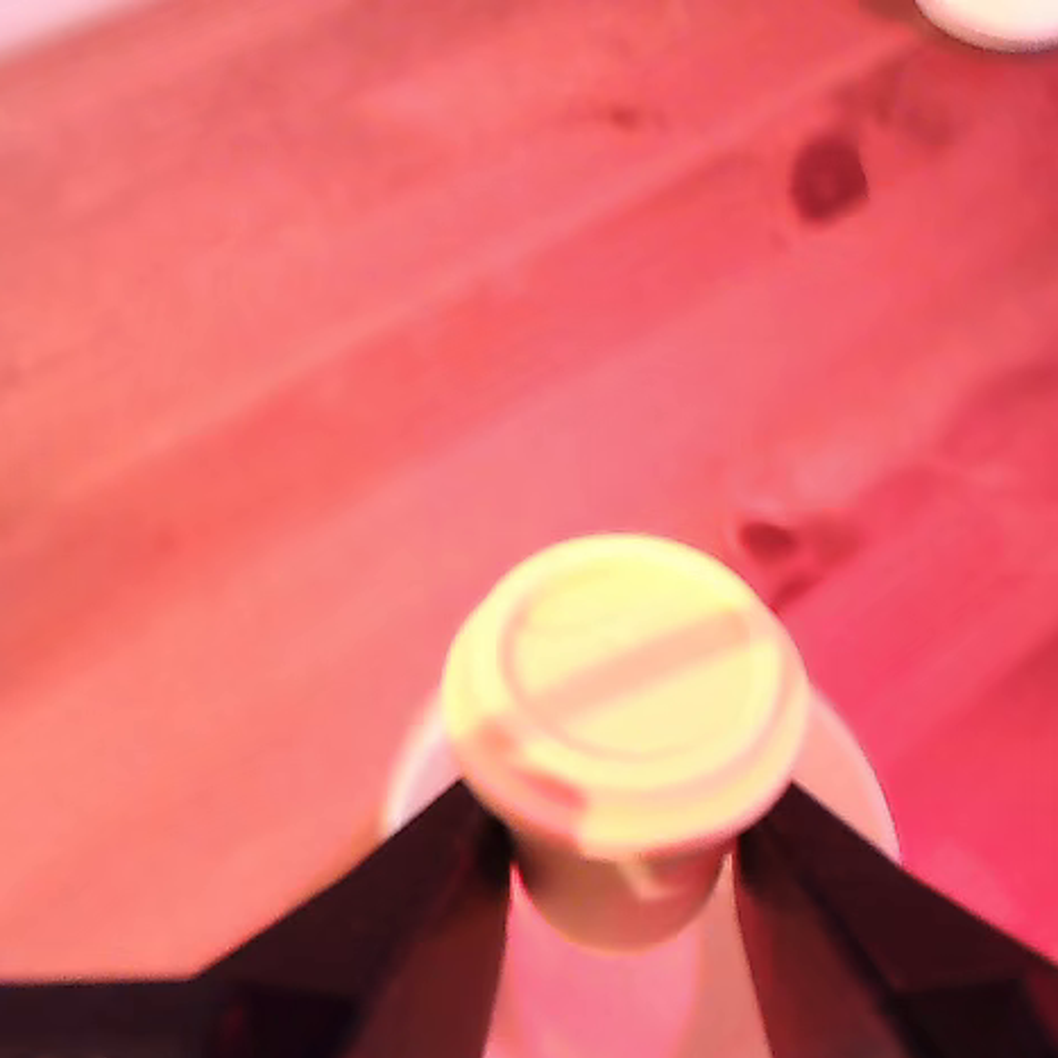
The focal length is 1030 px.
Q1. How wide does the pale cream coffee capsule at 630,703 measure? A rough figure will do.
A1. 3 centimeters.

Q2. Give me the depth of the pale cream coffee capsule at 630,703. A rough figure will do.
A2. 10 centimeters.

